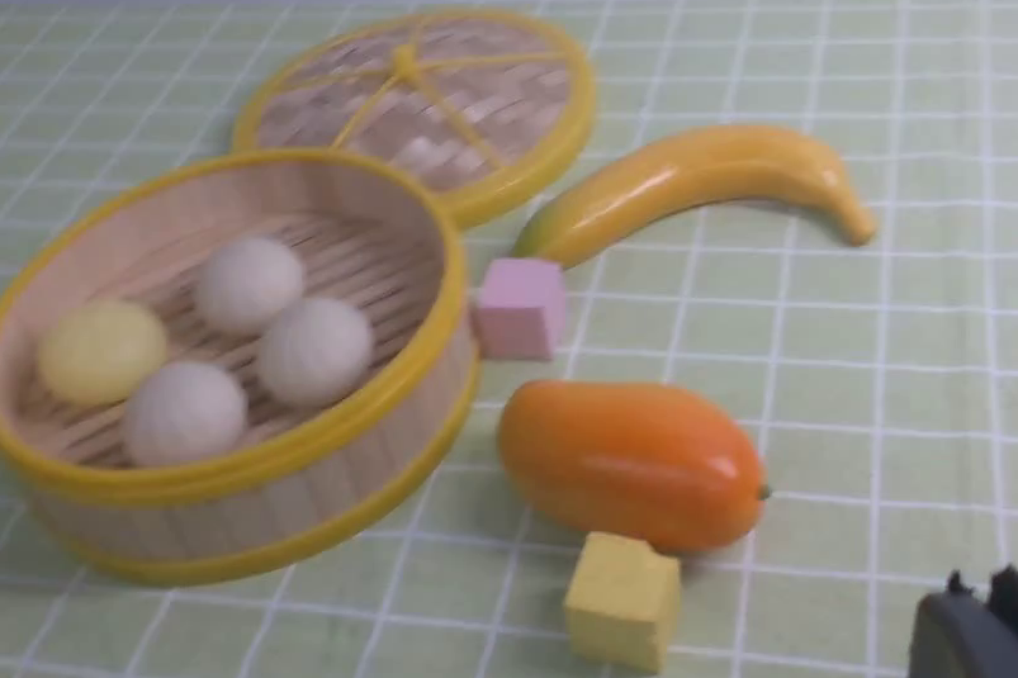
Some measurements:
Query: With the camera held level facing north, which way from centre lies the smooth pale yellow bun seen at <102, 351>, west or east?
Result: west
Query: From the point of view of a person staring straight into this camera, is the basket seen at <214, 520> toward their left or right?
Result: right
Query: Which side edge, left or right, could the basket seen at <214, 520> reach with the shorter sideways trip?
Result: left
